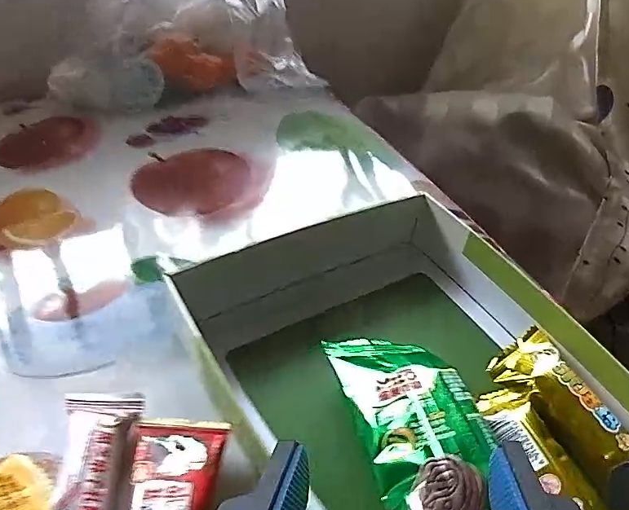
**Question:** Pick the farther one: the spot at (190, 121) or the spot at (296, 456).
a: the spot at (296, 456)
b: the spot at (190, 121)
**Answer:** b

**Question:** Pick the farther one: the spot at (295, 465) or the spot at (143, 305).
a: the spot at (295, 465)
b: the spot at (143, 305)
**Answer:** b

**Question:** Pick the farther one: the spot at (31, 74) or the spot at (59, 453).
a: the spot at (31, 74)
b: the spot at (59, 453)
**Answer:** a

**Question:** I want to know how far the spot at (379, 154) is from the camera.
a: 630 mm
b: 378 mm
c: 1754 mm
d: 1051 mm
**Answer:** b

